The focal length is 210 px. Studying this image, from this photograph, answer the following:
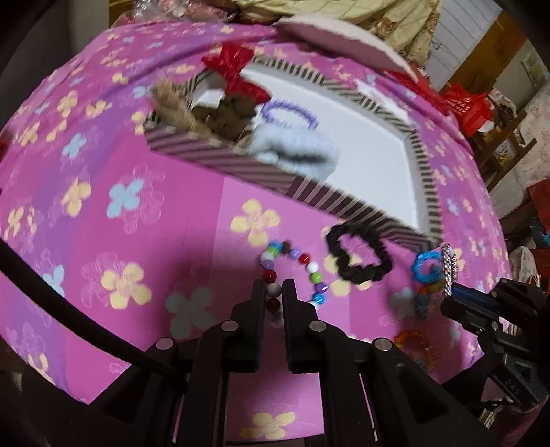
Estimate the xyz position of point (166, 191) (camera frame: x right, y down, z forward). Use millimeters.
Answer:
(-96, -35, 165)

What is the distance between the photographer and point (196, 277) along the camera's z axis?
0.481ft

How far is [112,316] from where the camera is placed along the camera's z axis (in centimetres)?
11.5

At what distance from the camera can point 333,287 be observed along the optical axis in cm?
17.2

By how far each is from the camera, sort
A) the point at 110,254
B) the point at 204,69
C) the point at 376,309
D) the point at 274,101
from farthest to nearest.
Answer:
the point at 274,101 → the point at 204,69 → the point at 376,309 → the point at 110,254

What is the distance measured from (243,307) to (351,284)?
119mm

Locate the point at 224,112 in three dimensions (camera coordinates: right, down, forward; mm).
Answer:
(-52, -120, 186)

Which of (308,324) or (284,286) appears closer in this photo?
(308,324)

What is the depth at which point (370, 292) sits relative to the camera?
0.587 feet

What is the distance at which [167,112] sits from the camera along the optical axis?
14.9cm

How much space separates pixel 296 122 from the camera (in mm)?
241

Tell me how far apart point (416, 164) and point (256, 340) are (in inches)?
12.97

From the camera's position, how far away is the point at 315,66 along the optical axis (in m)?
0.355

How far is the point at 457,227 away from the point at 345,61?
48.5 cm

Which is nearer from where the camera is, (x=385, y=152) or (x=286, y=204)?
(x=286, y=204)

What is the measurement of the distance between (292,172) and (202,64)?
0.294m

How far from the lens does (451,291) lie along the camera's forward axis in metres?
0.110

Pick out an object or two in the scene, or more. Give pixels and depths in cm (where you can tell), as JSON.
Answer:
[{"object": "multicoloured bead bracelet", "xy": [304, 258]}, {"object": "striped box", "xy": [220, 161], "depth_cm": 17.0}, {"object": "rope bracelet", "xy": [449, 268]}]
